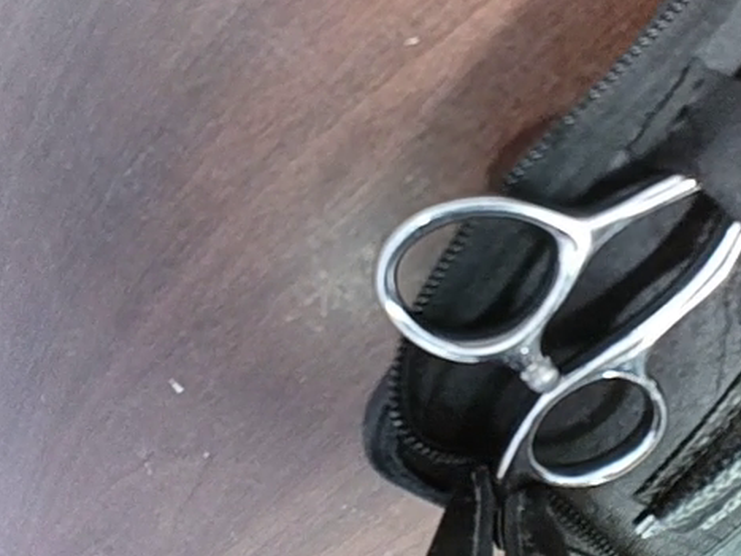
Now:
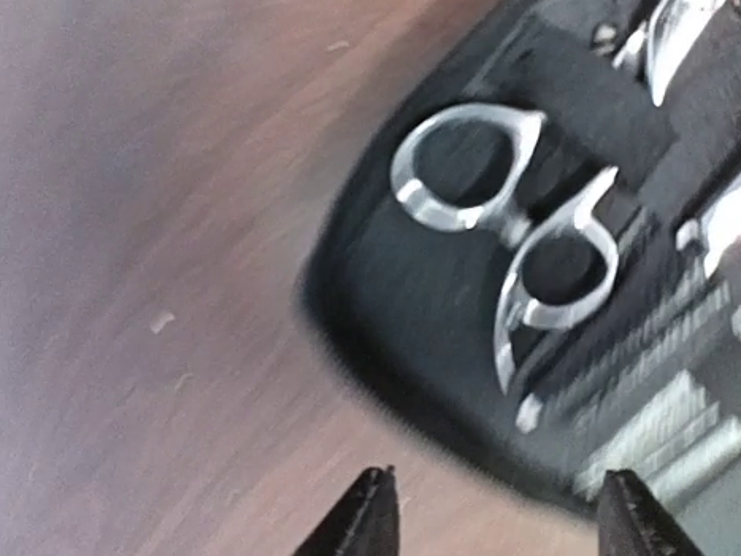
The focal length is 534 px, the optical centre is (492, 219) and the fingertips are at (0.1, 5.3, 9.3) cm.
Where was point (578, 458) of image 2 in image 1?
out of view
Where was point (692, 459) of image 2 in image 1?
out of view
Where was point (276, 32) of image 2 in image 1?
[331, 20]
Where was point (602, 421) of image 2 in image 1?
[727, 517]
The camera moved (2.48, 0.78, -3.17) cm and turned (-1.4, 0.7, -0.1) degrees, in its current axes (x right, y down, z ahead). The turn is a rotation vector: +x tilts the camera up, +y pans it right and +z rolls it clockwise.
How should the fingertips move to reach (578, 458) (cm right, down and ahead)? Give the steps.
Match in image 1: out of view, so can't triangulate
Depth by eye ≈ 13.8 cm
Right of the camera ≈ 2.4 cm
Down from the camera ≈ 6.7 cm
From the fingertips = (right, down, depth) − fingertips = (2.4, 6.7, 13.8) − (0.1, 5.3, 9.3) = (2.3, 1.4, 4.5) cm
Between the fingers? no
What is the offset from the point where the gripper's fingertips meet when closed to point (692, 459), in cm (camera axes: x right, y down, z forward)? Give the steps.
Match in image 1: out of view, so can't triangulate
Depth by eye ≈ 13.7 cm
Right of the camera ≈ 5.8 cm
Down from the camera ≈ 7.0 cm
From the fingertips = (right, down, depth) − fingertips = (5.8, 7.0, 13.7) − (0.1, 5.3, 9.3) = (5.7, 1.7, 4.4) cm
Between the fingers? no
